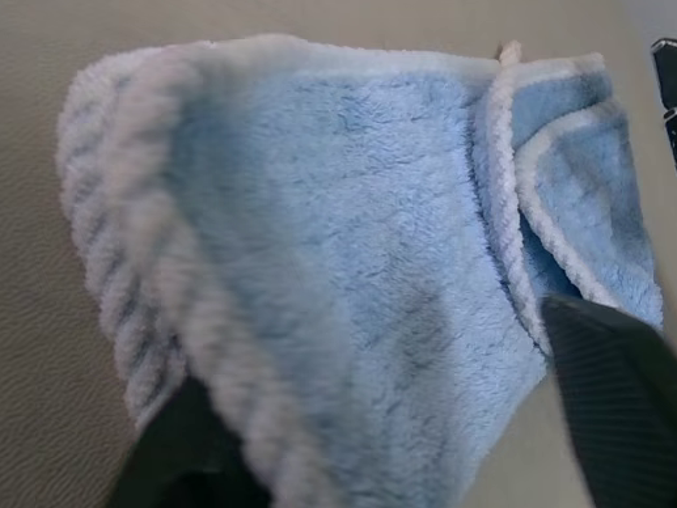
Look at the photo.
**Quick check: how far is the surface at (67,49) from the surface at (38,375)? Tell me briefly.**
Around 5.9 cm, point to point.

**How far does the camera sit from the surface at (494,266)? Tell me briefly.**
Depth: 13.8 cm.

**Estimate the camera's range to the surface at (38,375). Tell me briefly.**
It's roughly 8.0 cm from the lens.

**From the camera, how far is the surface at (369,282)? Tell me briefly.**
It's 9.8 cm away.

**Work out whether the surface at (17,454) or the surface at (67,49) is the more distant one. Tell me briefly.**
The surface at (67,49) is the more distant one.

**Distance of the surface at (43,147) from the lens? Tell me briefly.**
9.0 cm from the camera.

**Check: the surface at (56,322) nearer than 6 cm to camera? Reply YES or NO.**
NO

